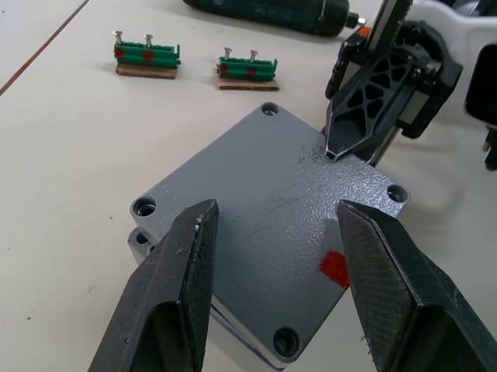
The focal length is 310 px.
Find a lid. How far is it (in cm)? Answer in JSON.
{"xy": [272, 225], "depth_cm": 10.2}
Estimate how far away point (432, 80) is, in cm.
14.2
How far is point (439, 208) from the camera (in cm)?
20.7
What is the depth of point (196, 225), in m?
0.08
